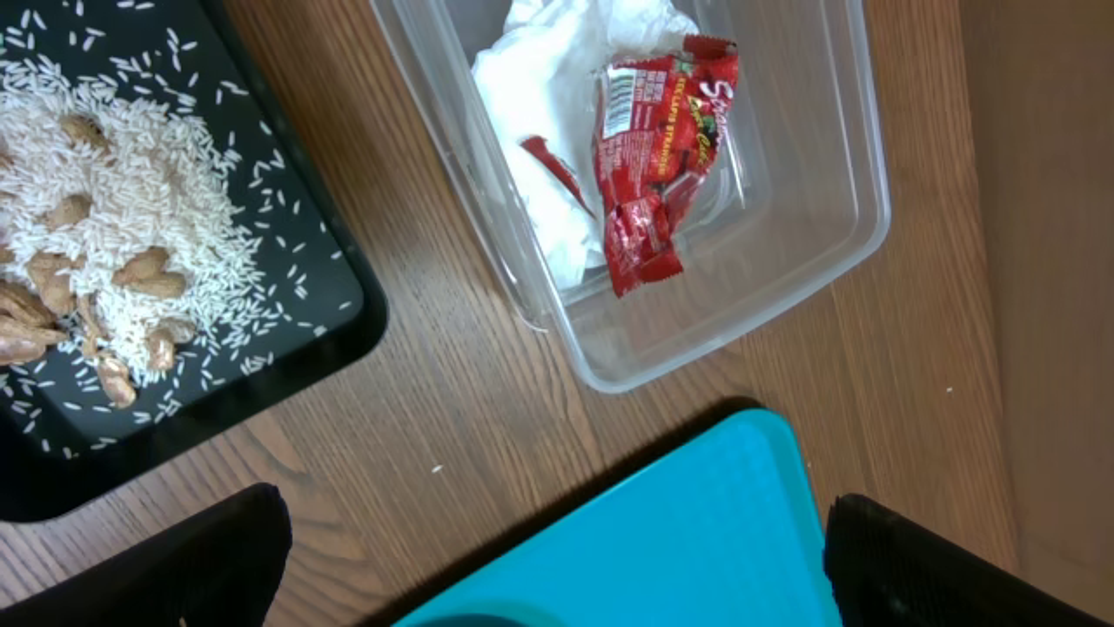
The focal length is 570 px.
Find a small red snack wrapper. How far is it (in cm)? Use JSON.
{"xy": [667, 96], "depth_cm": 26.8}
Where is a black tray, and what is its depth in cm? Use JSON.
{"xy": [110, 446], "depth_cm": 27.4}
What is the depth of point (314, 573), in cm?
32.8
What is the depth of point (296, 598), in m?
0.328
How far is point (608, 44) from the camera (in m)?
0.258
